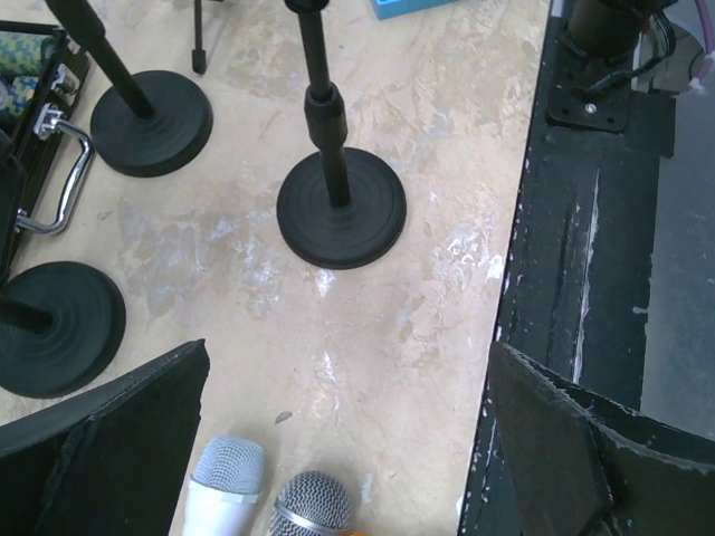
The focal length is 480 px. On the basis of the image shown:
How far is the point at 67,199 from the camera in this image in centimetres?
42.4

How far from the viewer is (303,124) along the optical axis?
448 millimetres

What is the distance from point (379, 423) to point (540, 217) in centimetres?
21.5

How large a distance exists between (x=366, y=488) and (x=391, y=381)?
7.8cm

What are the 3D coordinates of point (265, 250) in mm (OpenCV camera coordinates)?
(-77, -14, 407)

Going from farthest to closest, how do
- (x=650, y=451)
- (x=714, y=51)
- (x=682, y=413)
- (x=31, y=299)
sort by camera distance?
(x=714, y=51) → (x=31, y=299) → (x=682, y=413) → (x=650, y=451)

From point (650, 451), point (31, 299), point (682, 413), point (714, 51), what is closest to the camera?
point (650, 451)

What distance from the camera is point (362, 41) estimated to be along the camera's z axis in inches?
18.83

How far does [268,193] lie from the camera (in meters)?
0.426

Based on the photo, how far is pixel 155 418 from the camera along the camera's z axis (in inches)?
4.38

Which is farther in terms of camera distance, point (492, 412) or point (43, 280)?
point (43, 280)

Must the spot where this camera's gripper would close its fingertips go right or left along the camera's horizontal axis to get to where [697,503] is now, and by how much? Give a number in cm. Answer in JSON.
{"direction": "right", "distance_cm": 4.3}

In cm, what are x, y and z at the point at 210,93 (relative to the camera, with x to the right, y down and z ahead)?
(-14.1, -16.8, 46.6)

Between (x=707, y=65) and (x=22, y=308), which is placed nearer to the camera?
(x=22, y=308)

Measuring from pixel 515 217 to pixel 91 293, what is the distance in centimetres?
35.3

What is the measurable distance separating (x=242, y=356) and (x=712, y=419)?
0.351 metres

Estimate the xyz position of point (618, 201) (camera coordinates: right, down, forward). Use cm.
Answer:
(22.1, -5.6, 39.7)

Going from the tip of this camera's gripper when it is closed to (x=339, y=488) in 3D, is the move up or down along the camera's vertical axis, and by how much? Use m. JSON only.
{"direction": "down", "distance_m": 0.118}

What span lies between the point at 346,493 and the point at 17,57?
466mm

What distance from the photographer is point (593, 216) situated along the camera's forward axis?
0.394m

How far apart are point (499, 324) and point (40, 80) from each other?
0.447 m

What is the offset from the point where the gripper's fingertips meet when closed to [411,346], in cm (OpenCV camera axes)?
(4.6, 3.6, 22.5)

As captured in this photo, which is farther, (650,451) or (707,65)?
(707,65)

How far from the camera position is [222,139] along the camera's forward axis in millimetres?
447

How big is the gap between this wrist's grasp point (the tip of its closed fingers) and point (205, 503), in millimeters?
215

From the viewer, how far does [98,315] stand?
380 mm

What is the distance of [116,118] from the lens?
17.29 inches
